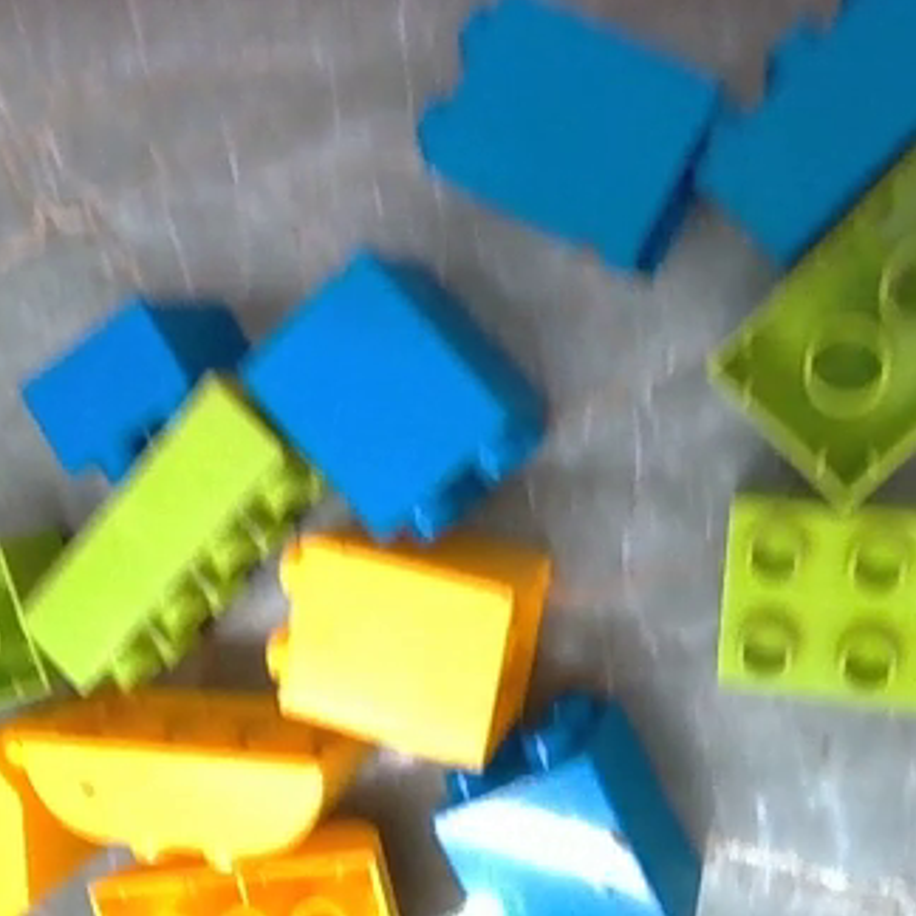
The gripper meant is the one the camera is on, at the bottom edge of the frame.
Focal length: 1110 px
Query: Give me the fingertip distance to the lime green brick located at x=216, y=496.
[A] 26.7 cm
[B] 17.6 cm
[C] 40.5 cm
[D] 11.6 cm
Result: [D] 11.6 cm
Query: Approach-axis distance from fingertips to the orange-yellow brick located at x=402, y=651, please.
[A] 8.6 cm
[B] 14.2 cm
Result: [A] 8.6 cm
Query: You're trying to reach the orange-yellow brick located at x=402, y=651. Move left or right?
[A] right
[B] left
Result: [B] left
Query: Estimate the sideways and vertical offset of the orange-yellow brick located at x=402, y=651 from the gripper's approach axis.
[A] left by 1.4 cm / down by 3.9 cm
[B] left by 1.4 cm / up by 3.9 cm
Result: [A] left by 1.4 cm / down by 3.9 cm
